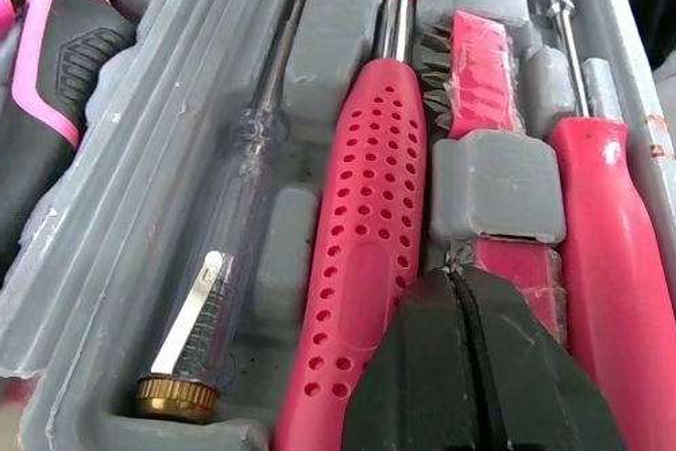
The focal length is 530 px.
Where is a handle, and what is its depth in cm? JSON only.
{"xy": [74, 31], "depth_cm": 10.5}
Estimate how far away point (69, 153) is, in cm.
9.9
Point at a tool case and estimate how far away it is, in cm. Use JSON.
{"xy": [74, 322], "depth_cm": 7.5}
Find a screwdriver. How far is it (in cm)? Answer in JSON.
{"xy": [624, 339], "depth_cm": 9.7}
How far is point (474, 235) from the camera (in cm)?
10.5
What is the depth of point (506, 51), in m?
0.139
